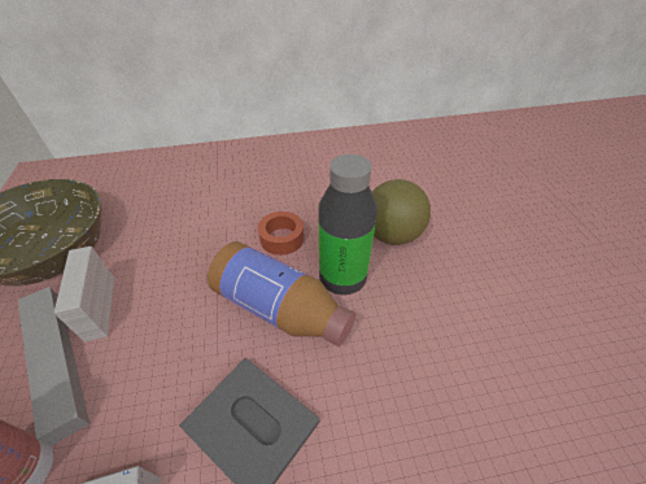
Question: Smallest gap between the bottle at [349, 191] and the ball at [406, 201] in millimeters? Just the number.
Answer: 22

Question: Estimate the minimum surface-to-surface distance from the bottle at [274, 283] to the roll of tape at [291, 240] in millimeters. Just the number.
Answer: 26

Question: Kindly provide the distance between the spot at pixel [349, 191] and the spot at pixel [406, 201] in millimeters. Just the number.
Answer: 96

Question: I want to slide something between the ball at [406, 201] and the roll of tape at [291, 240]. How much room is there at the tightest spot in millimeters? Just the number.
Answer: 64

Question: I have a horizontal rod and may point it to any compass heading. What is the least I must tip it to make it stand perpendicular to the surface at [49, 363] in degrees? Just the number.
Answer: 90

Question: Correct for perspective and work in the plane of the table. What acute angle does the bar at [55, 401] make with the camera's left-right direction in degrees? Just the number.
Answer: 55

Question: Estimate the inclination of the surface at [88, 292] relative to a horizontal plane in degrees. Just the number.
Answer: 88

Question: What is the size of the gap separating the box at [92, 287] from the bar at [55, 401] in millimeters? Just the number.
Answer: 10

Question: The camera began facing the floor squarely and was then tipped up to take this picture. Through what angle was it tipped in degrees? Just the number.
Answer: 44

